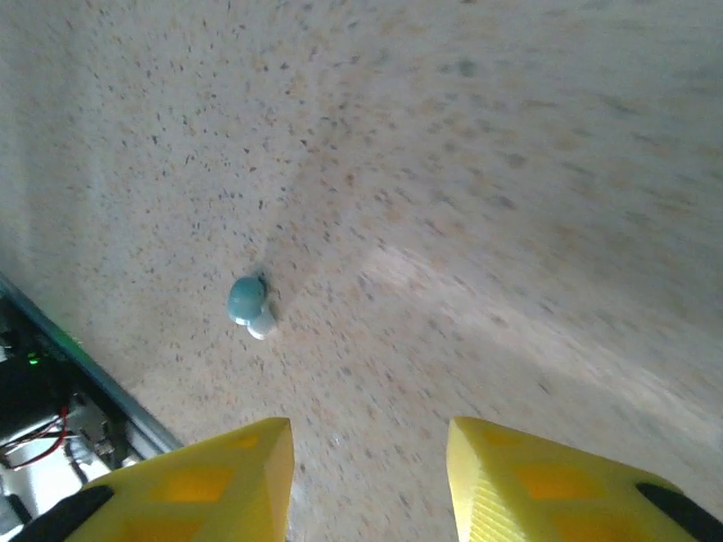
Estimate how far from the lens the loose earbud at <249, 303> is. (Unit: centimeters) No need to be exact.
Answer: 19 centimeters.
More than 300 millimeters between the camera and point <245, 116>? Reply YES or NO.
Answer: NO.
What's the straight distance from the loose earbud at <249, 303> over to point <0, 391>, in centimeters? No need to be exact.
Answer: 28 centimeters.
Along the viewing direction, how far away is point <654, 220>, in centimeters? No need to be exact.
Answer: 11 centimeters.
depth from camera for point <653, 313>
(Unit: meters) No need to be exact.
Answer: 0.11 meters.
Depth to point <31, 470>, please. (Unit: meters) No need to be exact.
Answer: 0.56 meters.
